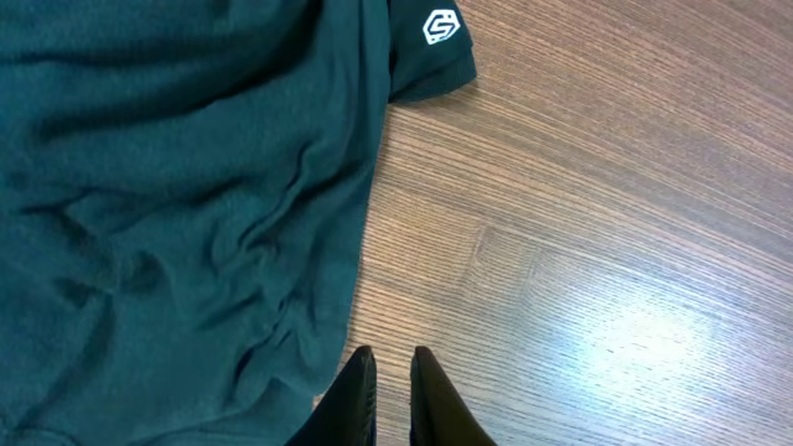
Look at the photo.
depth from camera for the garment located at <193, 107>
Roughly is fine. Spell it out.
six inches
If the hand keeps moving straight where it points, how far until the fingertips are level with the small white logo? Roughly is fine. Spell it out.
six inches
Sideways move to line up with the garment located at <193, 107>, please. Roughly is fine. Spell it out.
three inches to the left
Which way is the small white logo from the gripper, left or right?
right
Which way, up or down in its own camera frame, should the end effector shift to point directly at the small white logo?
up
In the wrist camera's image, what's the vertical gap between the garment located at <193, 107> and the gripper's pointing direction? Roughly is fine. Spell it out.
two inches up
